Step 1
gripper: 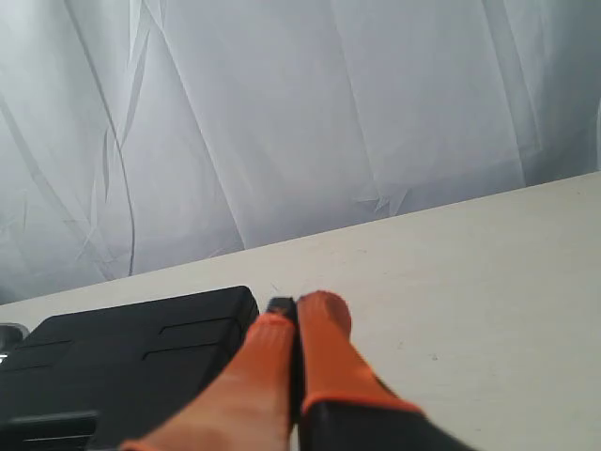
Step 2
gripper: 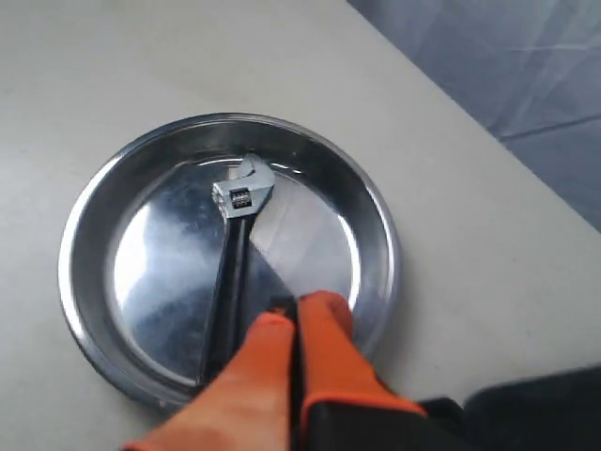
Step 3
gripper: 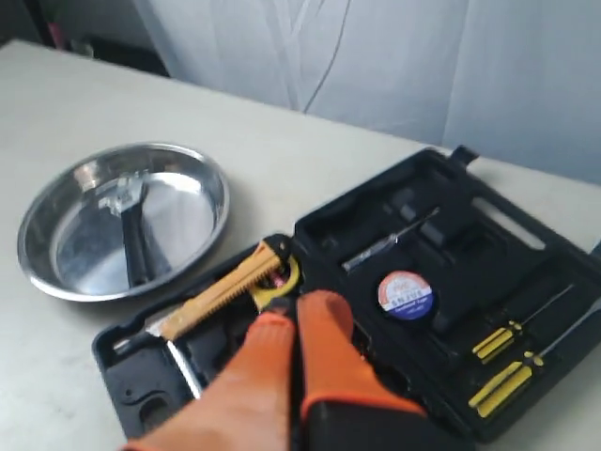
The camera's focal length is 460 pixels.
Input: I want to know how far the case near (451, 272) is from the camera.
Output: Around 0.467 metres
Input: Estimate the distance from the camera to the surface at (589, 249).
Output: Around 0.502 metres
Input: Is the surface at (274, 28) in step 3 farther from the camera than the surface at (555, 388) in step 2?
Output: Yep
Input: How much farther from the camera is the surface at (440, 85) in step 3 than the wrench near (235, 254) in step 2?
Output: 0.293 metres
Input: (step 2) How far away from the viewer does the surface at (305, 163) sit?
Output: Around 0.382 metres
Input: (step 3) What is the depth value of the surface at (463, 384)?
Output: Around 0.388 metres
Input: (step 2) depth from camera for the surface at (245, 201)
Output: Around 0.363 metres
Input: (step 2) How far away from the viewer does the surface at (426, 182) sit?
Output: Around 0.428 metres
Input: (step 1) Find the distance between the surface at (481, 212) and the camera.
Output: Around 0.639 metres
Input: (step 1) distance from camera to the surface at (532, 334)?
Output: Around 0.411 metres
